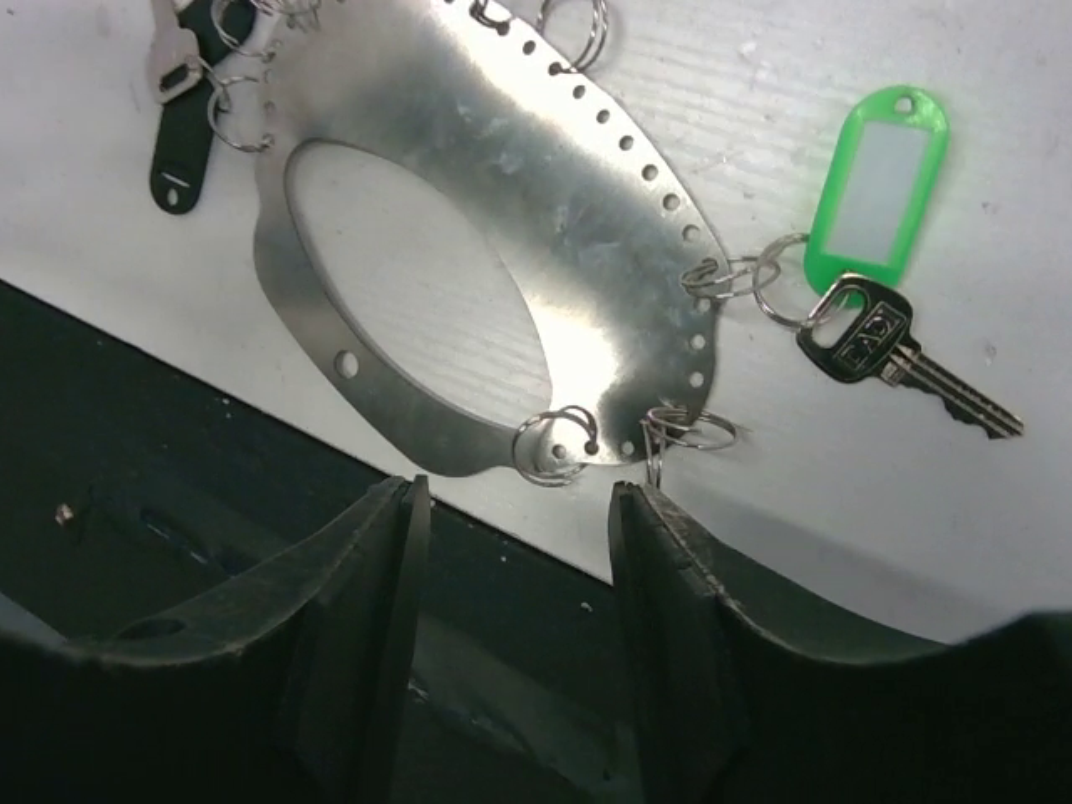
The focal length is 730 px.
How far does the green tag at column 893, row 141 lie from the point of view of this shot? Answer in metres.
0.157 metres.
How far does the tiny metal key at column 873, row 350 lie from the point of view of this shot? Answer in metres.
0.170 metres.
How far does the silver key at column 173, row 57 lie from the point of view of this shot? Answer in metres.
0.242 metres.
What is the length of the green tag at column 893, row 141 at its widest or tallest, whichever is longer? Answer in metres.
0.040 metres.
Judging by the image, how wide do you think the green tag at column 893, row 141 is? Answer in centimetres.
2.1 centimetres.
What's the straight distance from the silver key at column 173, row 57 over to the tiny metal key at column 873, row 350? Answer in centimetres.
23.7 centimetres.
